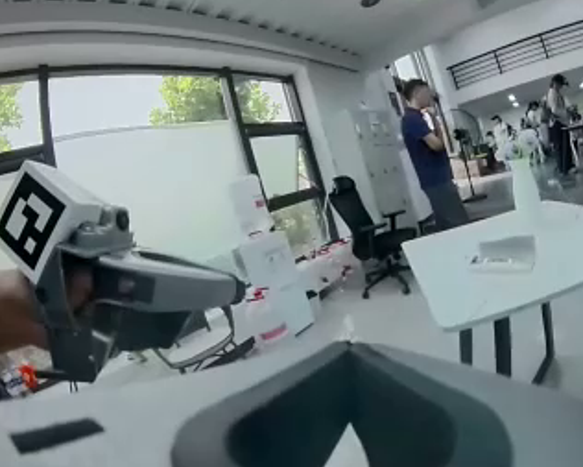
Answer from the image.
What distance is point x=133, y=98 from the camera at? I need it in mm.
2229
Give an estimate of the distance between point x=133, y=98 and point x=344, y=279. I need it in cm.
269.4
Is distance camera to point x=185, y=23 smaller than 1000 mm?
no
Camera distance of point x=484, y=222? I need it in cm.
94.1
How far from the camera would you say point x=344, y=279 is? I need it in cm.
296.5
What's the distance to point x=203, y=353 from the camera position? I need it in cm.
162.1
